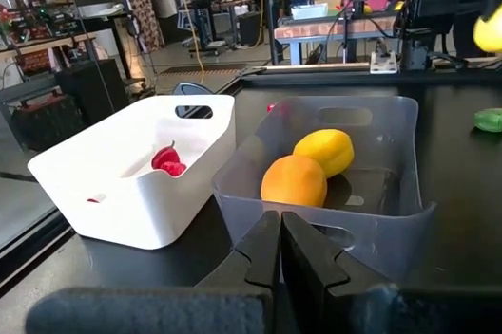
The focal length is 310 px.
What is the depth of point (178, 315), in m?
0.036
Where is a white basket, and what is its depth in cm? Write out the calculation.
Pixel: (96, 166)
Endpoints: (68, 218), (234, 128)
Apparent span = sqrt((234 - 68)^2 + (218 - 128)^2) = 189 px
Actual span ≈ 19.2 cm
Depth = focal length * actual span / apparent span = 310 * 19.2 / 189 = 31.5 cm
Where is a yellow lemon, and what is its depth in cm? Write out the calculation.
Pixel: (326, 145)
Endpoints: (307, 135), (349, 164)
Apparent span = sqrt((349 - 307)^2 + (164 - 135)^2) = 51 px
Actual span ≈ 5.2 cm
Depth = focal length * actual span / apparent span = 310 * 5.2 / 51 = 31.6 cm
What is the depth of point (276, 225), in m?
0.091
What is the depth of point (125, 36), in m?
4.412
